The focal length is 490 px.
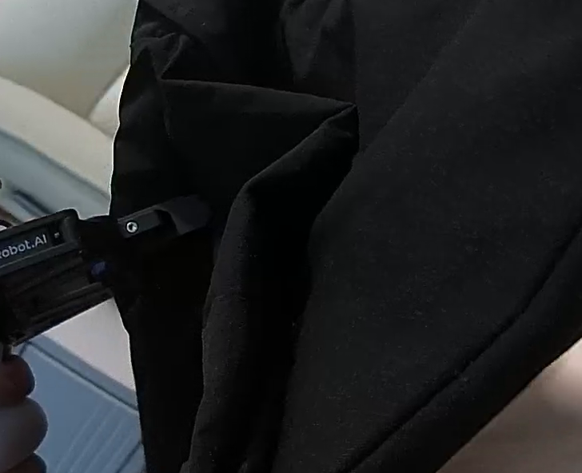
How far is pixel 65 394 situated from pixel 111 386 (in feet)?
0.154

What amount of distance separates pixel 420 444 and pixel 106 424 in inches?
16.87

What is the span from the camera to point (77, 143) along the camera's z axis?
586mm

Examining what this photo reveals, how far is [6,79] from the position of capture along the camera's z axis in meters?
0.622

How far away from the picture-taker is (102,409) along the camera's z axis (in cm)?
41.2

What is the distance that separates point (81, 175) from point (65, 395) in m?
0.263

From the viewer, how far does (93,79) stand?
2.098 ft

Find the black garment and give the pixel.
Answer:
[474, 157]

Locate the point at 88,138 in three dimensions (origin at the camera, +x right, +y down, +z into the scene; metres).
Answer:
(-0.263, -0.133, 0.603)

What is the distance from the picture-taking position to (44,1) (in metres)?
0.617

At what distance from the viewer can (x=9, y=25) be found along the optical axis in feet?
2.022

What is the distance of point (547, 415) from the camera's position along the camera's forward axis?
193mm

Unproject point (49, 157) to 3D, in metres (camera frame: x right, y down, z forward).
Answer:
(-0.288, -0.102, 0.540)

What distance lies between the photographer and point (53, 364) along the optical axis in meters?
0.398
